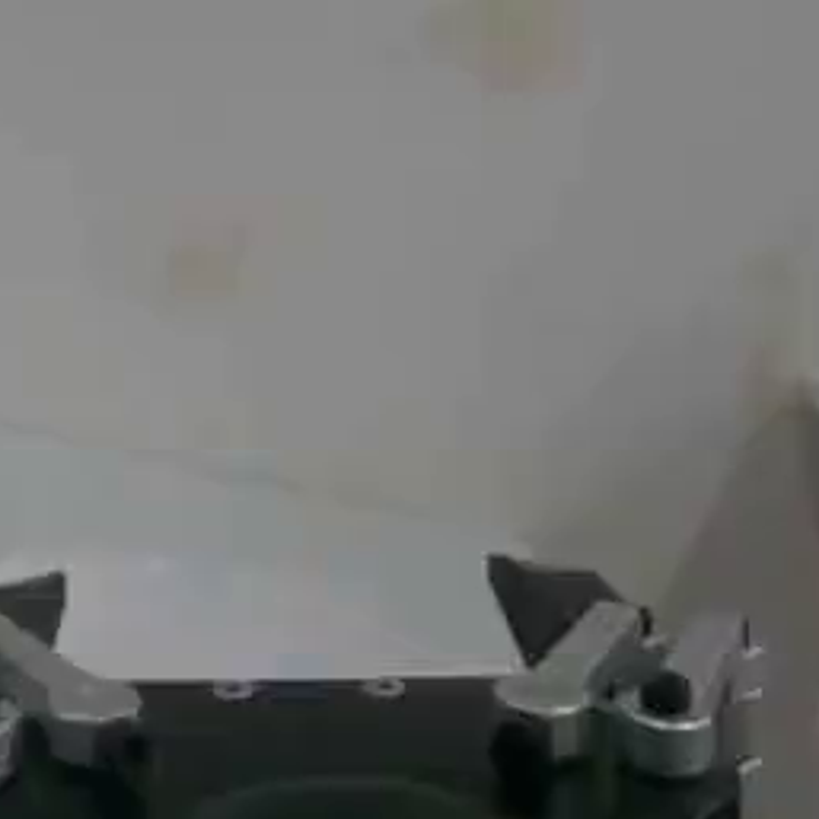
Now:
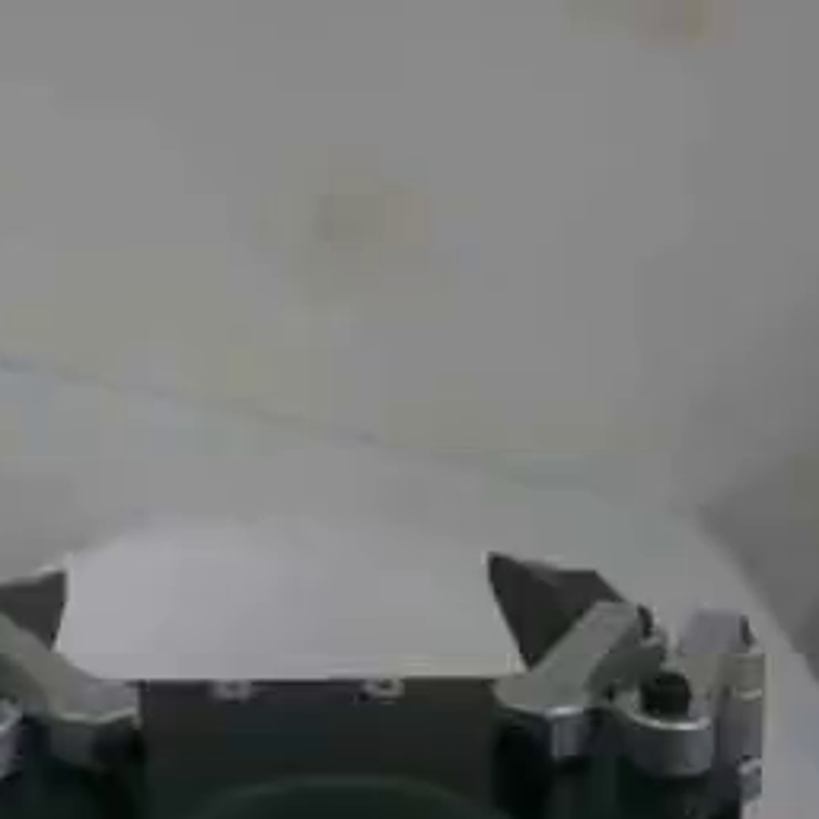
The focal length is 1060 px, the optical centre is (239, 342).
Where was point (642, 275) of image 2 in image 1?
[476, 315]
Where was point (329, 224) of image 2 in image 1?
[177, 260]
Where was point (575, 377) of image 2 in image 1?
[414, 412]
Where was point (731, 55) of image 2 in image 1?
[557, 108]
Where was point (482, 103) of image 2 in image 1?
[325, 146]
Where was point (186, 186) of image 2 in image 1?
[36, 219]
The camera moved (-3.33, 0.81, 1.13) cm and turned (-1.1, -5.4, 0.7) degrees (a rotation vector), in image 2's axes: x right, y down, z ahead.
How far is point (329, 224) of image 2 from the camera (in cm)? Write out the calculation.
Match in image 1: (177, 260)
Lens distortion: small
Corrected for the turn = (177, 260) rotated by (1.1, 5.4, -0.7) degrees = (276, 240)
Disparity in x = 276 - 329 = -53 px
Pixels from centre = 276 - 239 = 37 px
Depth = (focal length * move right - pixels from centre * move ahead) / disparity = (1060 * (-3.33) - 37 * 1.13) / (-53) = (-3529.8 - 41.81) / (-53) = -3571.61 / (-53) = 67.4 cm
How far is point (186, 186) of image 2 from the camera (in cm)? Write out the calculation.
Match in image 1: (36, 219)
Lens distortion: small
Corrected for the turn = (36, 219) rotated by (1.1, 5.4, -0.7) degrees = (136, 202)
Disparity in x = 136 - 186 = -50 px
Pixels from centre = 136 - 239 = -103 px
Depth = (focal length * move right - pixels from centre * move ahead) / disparity = (1060 * (-3.33) - (-103) * 1.13) / (-50) = (-3529.8 - (-116.39)) / (-50) = -3413.41 / (-50) = 68.3 cm
